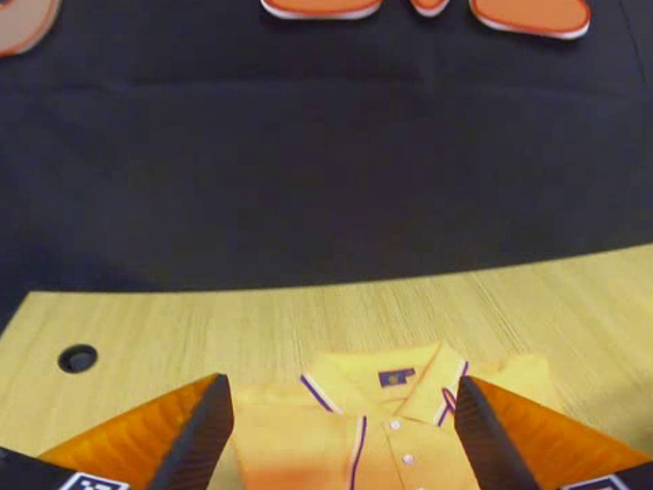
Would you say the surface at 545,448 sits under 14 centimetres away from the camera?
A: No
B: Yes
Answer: B
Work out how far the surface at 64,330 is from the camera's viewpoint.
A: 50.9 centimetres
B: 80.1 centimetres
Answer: A
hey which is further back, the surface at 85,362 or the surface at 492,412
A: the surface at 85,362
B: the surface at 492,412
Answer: A
